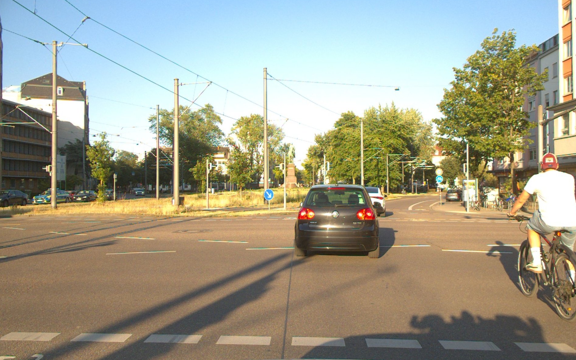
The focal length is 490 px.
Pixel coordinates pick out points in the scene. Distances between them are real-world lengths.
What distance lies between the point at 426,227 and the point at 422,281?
9394 millimetres

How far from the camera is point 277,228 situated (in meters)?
16.8

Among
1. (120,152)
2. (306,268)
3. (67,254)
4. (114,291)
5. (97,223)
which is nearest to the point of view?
(114,291)

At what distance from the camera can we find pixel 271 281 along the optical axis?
24.8 ft

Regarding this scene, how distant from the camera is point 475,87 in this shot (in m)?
50.3

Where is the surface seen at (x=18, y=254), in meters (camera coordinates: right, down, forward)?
(-5.90, 1.56, 10.86)

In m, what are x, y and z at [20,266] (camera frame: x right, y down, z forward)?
(-4.98, 1.53, 9.25)

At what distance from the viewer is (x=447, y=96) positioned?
164 ft

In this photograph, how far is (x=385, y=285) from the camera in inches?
290

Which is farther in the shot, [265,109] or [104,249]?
[265,109]

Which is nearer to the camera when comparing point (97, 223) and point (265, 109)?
point (97, 223)

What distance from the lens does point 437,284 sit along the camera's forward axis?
7.46 meters

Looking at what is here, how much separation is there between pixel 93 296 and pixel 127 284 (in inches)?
28.7

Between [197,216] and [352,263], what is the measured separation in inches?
637

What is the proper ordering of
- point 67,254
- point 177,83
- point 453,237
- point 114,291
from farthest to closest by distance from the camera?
point 177,83, point 453,237, point 67,254, point 114,291

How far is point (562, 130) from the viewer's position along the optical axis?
41.2 m

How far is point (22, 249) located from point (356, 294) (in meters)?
8.89

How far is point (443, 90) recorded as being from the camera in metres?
52.9

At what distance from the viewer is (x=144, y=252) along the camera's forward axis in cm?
1104

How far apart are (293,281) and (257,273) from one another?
97cm

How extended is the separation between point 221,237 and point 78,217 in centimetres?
1280

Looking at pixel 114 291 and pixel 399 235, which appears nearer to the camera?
pixel 114 291

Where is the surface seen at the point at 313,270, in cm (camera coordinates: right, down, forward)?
(45, 150, 861)
